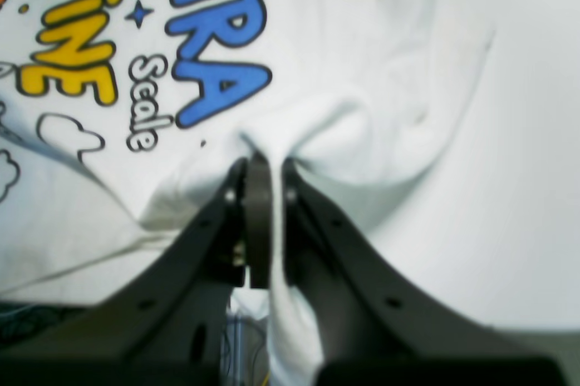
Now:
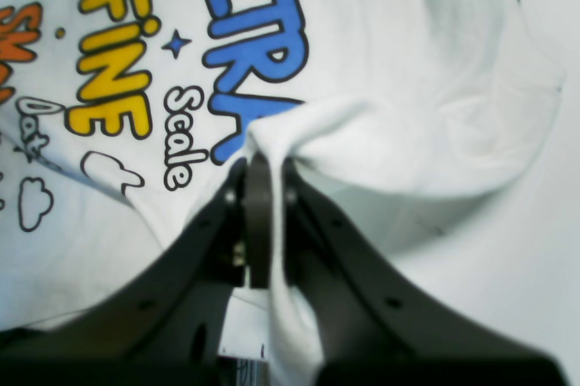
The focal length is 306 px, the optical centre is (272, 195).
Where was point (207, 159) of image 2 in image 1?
[172, 124]
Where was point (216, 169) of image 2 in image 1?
[182, 134]
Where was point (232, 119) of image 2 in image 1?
[195, 84]
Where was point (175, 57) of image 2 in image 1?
[138, 26]
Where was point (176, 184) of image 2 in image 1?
[140, 147]
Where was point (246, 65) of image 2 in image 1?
[207, 32]
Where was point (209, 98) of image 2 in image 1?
[173, 65]
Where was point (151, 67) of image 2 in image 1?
[114, 37]
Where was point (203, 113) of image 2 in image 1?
[167, 80]
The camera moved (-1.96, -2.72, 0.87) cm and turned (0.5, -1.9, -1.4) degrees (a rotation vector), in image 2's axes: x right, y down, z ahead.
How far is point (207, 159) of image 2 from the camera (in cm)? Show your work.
In image 1: (172, 124)
Lens distortion: small
With the camera's turn undone = (172, 124) rotated by (-0.5, 1.9, 1.4) degrees = (185, 125)
Disparity in y = 125 − 159 = -34 px
Pixels from centre = 125 − 195 = -70 px
Depth = (focal length × move down − pixels from centre × move ahead) / disparity = (306 × (-2.72) − (-70) × 0.87) / (-34) = (-832.32 − (-60.9)) / (-34) = -771.42 / (-34) = 22.7 cm
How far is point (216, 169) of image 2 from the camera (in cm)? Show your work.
In image 1: (182, 134)
Lens distortion: small
With the camera's turn undone = (182, 134) rotated by (-0.5, 1.9, 1.4) degrees = (195, 135)
Disparity in y = 135 − 169 = -34 px
Pixels from centre = 135 − 195 = -60 px
Depth = (focal length × move down − pixels from centre × move ahead) / disparity = (306 × (-2.72) − (-60) × 0.87) / (-34) = (-832.32 − (-52.2)) / (-34) = -780.12 / (-34) = 22.9 cm
